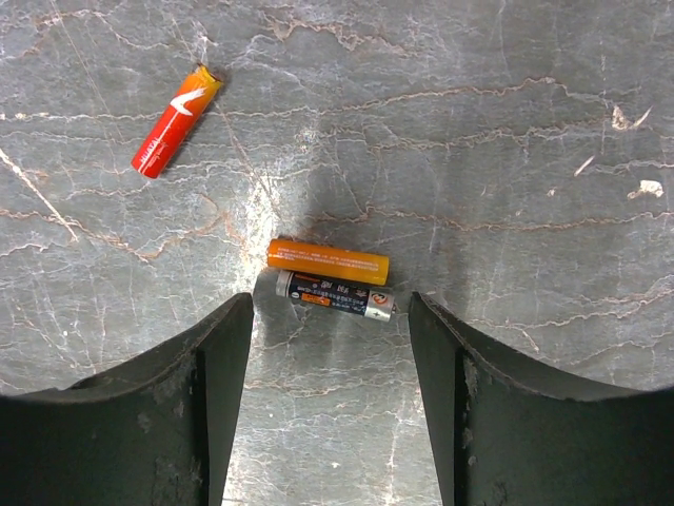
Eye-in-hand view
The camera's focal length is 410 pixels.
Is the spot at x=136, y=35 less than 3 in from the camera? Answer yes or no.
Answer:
No.
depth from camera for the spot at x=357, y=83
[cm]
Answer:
Approximately 14.0 cm.
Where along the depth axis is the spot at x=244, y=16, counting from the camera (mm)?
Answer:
Approximately 140 mm.
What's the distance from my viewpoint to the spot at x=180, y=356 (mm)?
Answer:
Approximately 91 mm.
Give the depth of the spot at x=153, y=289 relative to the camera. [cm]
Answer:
Approximately 16.3 cm.
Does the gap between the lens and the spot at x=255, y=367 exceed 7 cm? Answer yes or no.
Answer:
Yes.
